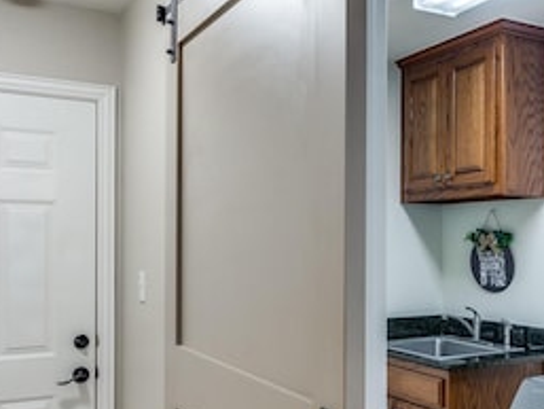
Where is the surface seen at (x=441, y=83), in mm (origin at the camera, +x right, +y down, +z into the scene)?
(838, -587, 3355)

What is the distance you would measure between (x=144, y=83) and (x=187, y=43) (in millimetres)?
765

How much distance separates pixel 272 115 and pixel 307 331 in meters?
0.45

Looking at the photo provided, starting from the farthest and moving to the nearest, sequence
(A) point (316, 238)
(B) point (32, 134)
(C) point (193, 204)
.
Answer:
(B) point (32, 134) → (C) point (193, 204) → (A) point (316, 238)

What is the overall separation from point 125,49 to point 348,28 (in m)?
1.92

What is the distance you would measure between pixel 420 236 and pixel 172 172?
2110 millimetres

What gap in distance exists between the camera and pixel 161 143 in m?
2.39

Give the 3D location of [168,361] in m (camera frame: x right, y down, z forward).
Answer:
(-0.29, 0.45, 1.95)

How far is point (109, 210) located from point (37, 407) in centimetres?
82

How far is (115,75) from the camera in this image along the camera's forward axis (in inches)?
116

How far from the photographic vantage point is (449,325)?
3.64 m

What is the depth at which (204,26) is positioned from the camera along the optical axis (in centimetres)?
176

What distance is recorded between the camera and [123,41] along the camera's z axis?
2908 mm

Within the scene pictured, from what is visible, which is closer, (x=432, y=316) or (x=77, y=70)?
(x=77, y=70)

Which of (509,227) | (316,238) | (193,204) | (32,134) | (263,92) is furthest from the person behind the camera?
(509,227)

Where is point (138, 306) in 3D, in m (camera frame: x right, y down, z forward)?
(-0.50, 0.39, 2.65)

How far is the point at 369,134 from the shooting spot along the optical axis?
1158 millimetres

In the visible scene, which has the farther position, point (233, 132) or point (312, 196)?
point (233, 132)

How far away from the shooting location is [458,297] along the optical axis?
3.61 m

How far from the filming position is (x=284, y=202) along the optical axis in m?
1.33

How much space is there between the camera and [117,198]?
9.46ft

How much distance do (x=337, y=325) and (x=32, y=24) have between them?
217 centimetres

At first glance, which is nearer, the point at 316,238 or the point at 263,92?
the point at 316,238
